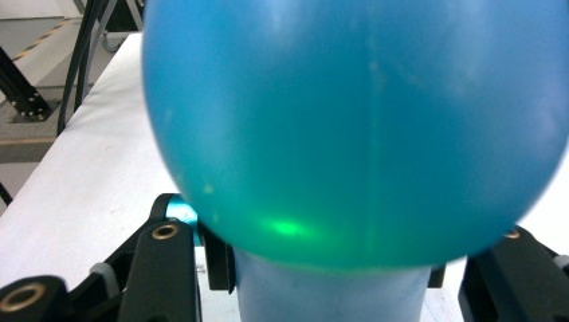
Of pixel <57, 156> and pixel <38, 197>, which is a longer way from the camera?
pixel <57, 156>
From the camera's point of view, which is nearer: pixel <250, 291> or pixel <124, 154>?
pixel <250, 291>
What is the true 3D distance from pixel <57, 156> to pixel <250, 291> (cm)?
28.7 centimeters
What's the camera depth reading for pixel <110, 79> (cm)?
37.0 centimeters
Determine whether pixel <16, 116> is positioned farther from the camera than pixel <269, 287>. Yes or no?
yes
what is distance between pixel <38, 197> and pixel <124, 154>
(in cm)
7.2 centimeters
